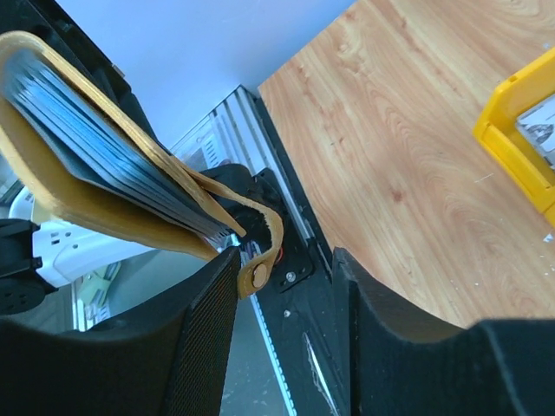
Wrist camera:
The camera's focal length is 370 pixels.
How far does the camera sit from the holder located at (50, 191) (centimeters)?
10 centimeters

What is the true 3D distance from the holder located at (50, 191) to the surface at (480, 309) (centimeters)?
41 centimeters

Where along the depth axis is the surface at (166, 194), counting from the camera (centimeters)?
12 centimeters

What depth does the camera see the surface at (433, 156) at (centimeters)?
46 centimeters

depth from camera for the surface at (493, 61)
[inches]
18 inches

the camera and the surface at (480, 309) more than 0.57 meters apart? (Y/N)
N

